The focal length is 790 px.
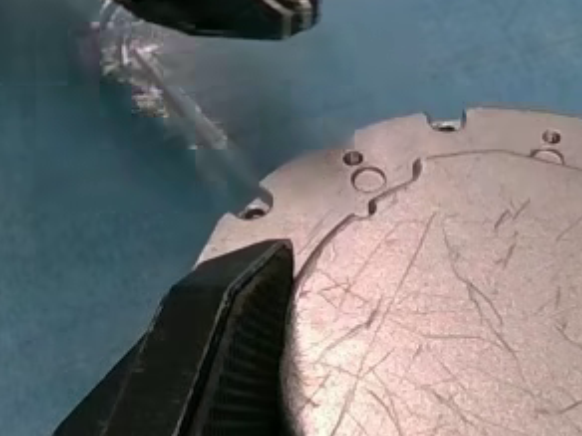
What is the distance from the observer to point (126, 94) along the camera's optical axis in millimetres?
192

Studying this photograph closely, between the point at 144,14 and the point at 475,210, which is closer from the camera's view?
the point at 475,210

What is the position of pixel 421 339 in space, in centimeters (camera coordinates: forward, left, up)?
(8.8, -1.5, -1.4)

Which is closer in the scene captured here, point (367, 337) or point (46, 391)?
point (367, 337)

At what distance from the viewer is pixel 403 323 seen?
0.296 ft

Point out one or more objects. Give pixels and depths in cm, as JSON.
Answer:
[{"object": "lid", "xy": [507, 381], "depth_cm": 8.3}]

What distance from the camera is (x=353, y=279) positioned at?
0.10 m

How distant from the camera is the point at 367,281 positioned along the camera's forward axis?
95 millimetres

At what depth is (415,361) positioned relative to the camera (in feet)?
0.28

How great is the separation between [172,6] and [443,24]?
0.305 feet

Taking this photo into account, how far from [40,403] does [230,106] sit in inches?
2.97

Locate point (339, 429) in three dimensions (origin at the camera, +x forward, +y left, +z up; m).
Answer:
(0.083, -0.005, -0.022)

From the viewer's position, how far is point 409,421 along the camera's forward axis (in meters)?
0.08

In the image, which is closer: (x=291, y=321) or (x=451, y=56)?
(x=291, y=321)

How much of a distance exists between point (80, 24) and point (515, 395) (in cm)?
16.1

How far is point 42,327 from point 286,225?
0.235 ft

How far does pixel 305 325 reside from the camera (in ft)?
0.30

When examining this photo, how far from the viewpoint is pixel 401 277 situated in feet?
0.31
